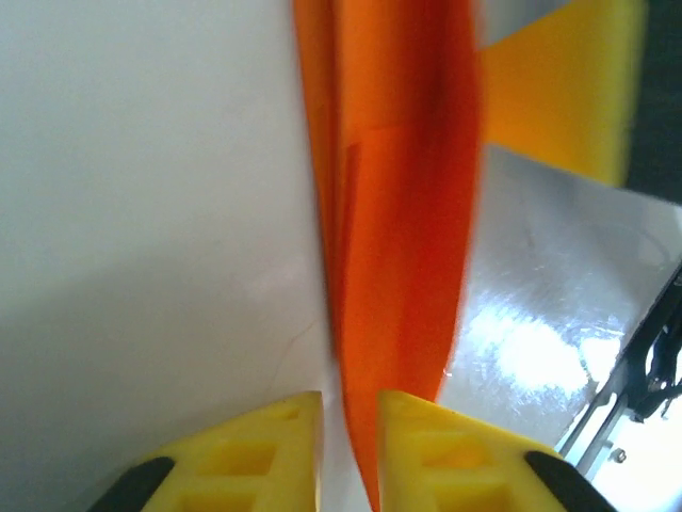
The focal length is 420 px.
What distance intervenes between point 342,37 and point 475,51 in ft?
0.101

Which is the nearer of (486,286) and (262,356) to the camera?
(262,356)

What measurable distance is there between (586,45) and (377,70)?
4.1cm

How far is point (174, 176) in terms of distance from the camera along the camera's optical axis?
74mm

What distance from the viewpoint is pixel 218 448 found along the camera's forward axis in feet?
0.227

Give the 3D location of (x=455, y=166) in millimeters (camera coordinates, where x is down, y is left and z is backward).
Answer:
(-22, -29, -105)

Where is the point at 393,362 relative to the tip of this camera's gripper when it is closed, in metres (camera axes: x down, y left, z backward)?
(-0.006, -0.013, -0.020)

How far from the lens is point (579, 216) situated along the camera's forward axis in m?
0.182

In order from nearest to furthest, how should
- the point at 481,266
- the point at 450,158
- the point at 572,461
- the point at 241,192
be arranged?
the point at 241,192
the point at 450,158
the point at 481,266
the point at 572,461

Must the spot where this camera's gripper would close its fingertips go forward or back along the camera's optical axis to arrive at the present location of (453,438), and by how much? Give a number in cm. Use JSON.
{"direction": "back", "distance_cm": 2.3}

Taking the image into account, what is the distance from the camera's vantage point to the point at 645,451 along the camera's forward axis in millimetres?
326

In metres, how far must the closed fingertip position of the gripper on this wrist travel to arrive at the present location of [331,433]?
0.020

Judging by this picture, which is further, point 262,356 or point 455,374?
point 455,374

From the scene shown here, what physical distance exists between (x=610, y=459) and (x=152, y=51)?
32.8 centimetres

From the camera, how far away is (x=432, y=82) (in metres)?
0.102

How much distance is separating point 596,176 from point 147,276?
0.084m

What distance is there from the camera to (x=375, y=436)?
108 mm

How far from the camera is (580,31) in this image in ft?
0.237

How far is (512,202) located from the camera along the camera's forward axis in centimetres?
14.5

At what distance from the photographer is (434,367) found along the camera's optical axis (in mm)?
117

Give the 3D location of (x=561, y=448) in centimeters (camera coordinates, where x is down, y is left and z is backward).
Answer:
(10.1, -11.5, -21.7)

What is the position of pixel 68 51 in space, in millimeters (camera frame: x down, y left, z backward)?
(-30, 40, -62)

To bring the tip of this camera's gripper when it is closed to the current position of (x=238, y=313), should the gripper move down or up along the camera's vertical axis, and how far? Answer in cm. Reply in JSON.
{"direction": "up", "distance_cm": 2.3}

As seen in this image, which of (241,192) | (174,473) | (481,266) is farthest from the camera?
(481,266)

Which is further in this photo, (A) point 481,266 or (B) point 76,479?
(A) point 481,266

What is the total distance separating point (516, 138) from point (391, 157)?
28 mm

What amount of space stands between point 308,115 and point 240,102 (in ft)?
0.050
